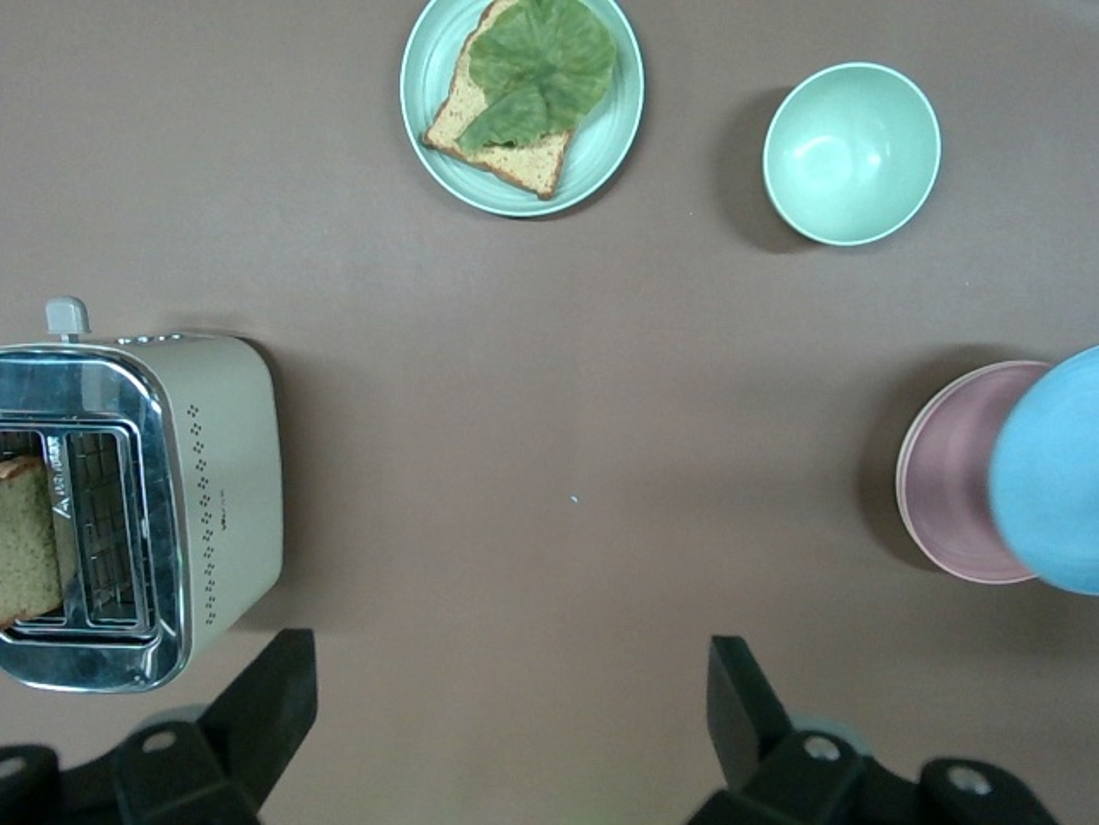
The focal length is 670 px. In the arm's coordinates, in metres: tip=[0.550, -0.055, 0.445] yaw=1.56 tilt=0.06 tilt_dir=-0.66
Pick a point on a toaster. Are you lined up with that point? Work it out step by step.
Toaster: pixel (150, 428)
Going straight down, the gripper lands at: (561, 422)
Error right in the picture ≈ -0.268 m
Error up in the picture ≈ 0.024 m
Picture right, in the arm's axes = (cos(yaw), sin(yaw)) = (cos(1.56), sin(1.56)) = (0.011, 1.000)
Picture up, in the arm's axes = (-sin(yaw), cos(yaw)) = (-1.000, 0.011)
Move = error right · picture right + error up · picture up = -0.268 · (0.011, 1.000) + 0.024 · (-1.000, 0.011) = (-0.027, -0.268) m
Target = tip + move = (0.550, -0.055) + (-0.027, -0.268) = (0.523, -0.323) m
Distance to move = √((-0.027)² + (-0.268)²) = 0.269 m
Lined up (within 0.02 m)? 0.269 ≥ 0.02, so no
